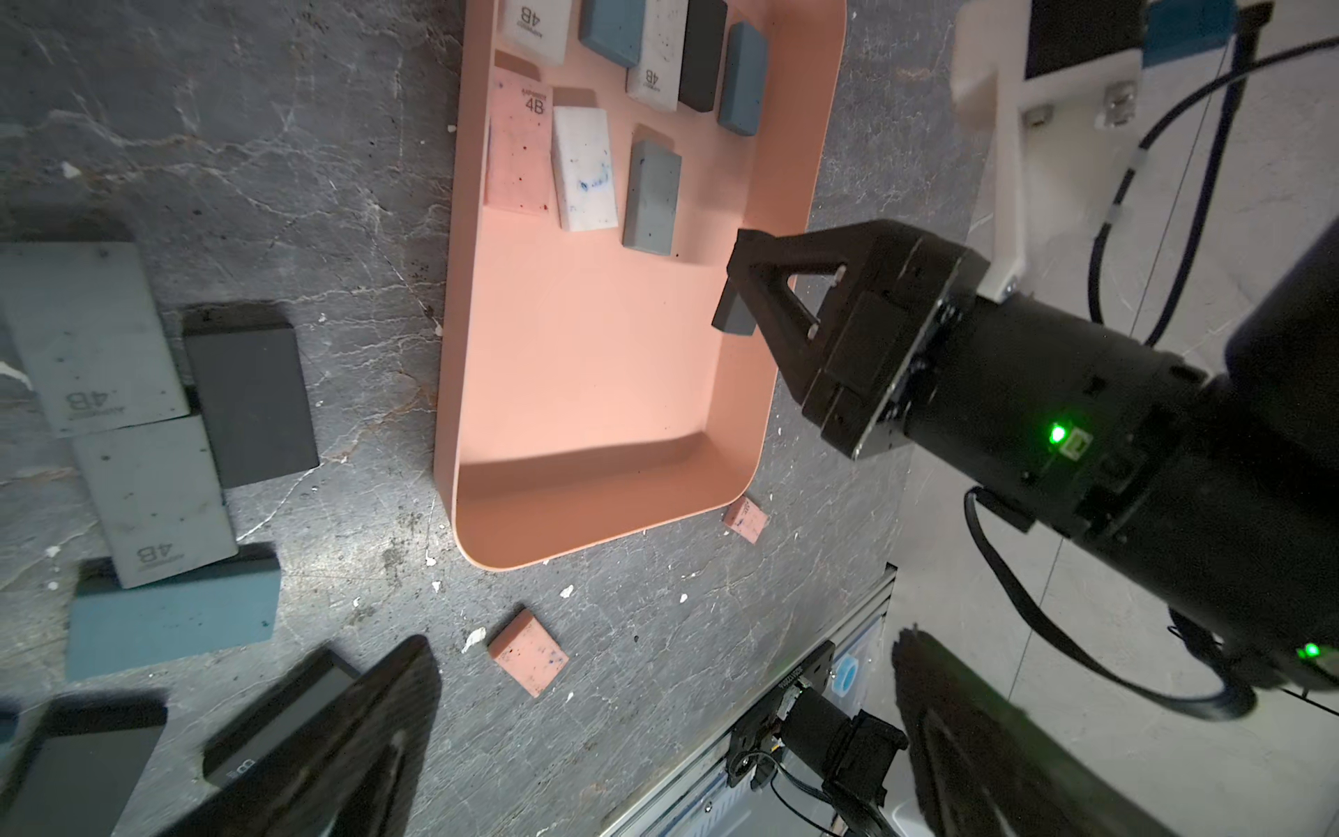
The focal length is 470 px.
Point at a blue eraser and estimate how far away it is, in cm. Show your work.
Position in the image: (621, 30)
Endpoints: (579, 28), (642, 34)
Span in pixels = sqrt((642 - 579)^2 + (34 - 28)^2) = 63 px
Real span ≈ 2.6 cm
Depth = focal length * real span / span in pixels = 470 * 2.6 / 63 = 19.4 cm
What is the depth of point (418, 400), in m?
0.182
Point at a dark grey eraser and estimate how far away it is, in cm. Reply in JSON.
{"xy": [653, 167], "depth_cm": 21.2}
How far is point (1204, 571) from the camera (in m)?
0.111
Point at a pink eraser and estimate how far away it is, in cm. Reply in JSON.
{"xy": [518, 187], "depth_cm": 17.6}
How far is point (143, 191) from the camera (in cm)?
12.2
